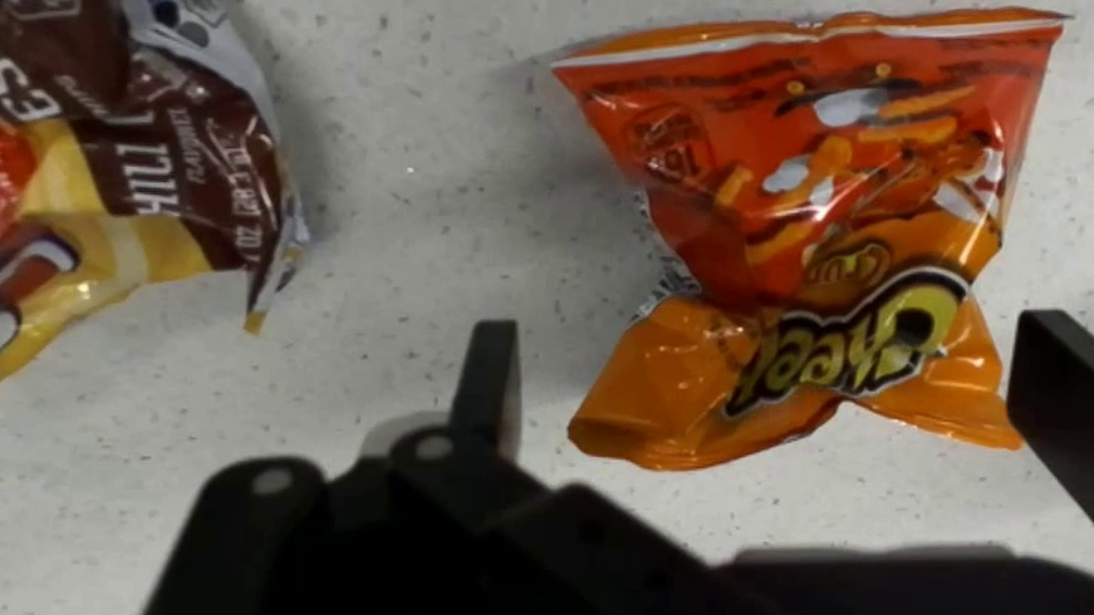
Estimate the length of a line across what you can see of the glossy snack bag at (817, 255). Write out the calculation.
Actual size: about 9.1 cm
Endpoints: (808, 22), (825, 421)
Apparent size = sqrt((825 - 808)^2 + (421 - 22)^2) = 399 px
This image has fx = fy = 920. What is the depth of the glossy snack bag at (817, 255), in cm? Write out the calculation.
Distance = focal length * actual size / apparent size = 920 * 9.1 / 399 = 21.0 cm
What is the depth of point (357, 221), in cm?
23.6
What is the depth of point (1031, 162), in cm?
24.5
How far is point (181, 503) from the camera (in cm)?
29.0
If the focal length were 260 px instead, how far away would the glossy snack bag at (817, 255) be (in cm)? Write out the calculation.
Distance = focal length * actual size / apparent size = 260 * 9.1 / 399 = 5.9 cm
